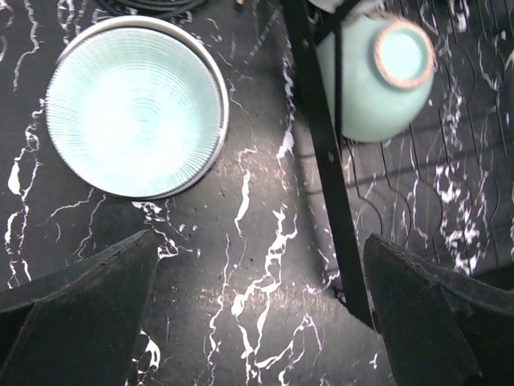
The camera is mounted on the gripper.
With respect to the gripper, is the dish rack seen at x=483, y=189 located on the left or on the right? Easy: right.
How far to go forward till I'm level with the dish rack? Around 173mm to go.
